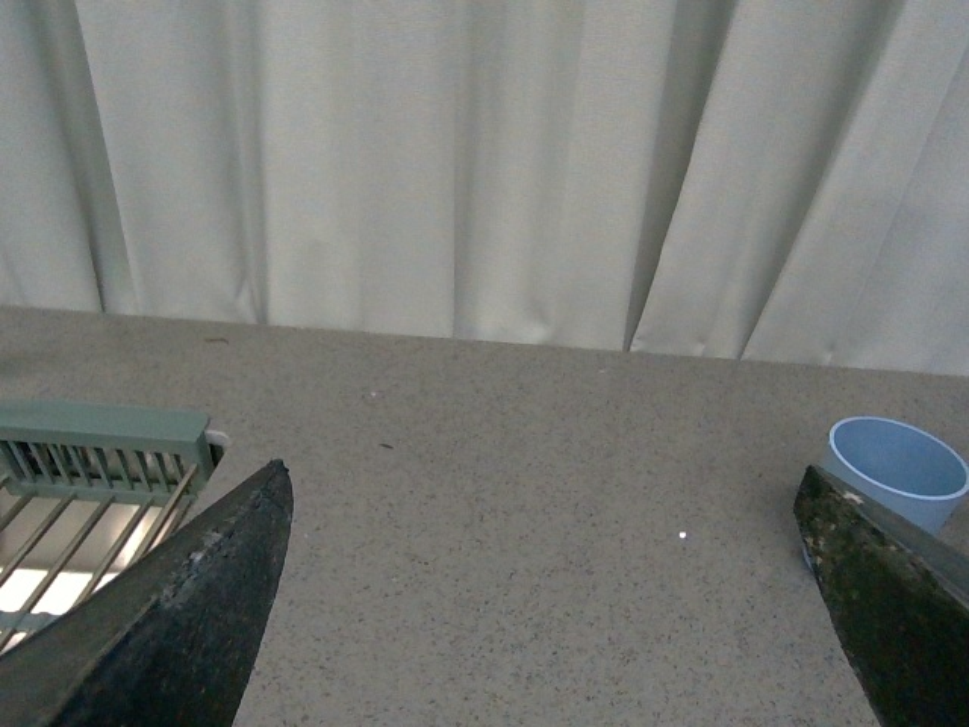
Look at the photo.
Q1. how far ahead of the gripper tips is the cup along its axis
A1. 25.8 cm.

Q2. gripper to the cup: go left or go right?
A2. Right.

